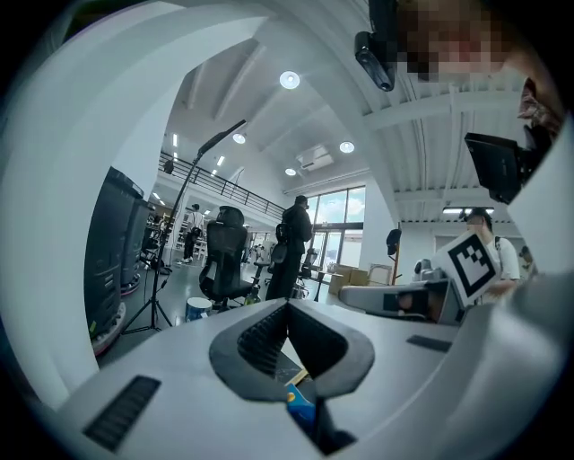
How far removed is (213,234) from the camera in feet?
3.824

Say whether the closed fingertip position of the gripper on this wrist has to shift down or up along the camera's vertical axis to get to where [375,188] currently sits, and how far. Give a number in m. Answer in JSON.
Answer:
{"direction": "up", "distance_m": 1.686}

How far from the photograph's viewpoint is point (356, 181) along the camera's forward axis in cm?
516.5

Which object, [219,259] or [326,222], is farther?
[326,222]

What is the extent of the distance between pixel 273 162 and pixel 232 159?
2131 mm

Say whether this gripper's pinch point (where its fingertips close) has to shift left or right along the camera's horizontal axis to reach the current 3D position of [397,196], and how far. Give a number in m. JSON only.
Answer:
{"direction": "right", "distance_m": 2.389}

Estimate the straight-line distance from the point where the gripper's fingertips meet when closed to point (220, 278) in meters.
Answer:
1.197

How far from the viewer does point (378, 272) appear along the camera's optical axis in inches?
148.08

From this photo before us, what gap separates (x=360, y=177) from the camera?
5047 mm

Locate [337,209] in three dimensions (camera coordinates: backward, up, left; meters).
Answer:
(-5.882, 0.945, -2.302)

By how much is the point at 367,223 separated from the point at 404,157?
128.25 inches

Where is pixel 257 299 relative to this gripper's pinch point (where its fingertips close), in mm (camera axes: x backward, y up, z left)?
(-345, -197, 113)

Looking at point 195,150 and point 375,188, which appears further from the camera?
point 195,150

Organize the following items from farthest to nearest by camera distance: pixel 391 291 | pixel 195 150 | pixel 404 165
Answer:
pixel 195 150 → pixel 404 165 → pixel 391 291

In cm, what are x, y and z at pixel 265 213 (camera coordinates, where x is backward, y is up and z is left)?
(-672.1, 86.8, 109.7)

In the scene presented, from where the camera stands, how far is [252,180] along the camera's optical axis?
6638mm

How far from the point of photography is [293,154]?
594.0cm

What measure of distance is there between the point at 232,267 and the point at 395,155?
2653 millimetres

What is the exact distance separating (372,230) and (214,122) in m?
8.241

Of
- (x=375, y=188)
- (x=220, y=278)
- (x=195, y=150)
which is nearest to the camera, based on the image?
(x=220, y=278)

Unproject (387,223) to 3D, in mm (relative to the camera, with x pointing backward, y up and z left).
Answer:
(-4003, 251, -3410)

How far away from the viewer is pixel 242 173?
6316 millimetres

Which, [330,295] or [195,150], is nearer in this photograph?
[330,295]

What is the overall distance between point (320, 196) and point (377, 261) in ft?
13.629

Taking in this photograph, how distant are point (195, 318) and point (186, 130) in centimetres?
772.5

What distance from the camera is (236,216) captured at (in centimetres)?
113.0

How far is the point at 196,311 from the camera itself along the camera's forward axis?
0.977 feet
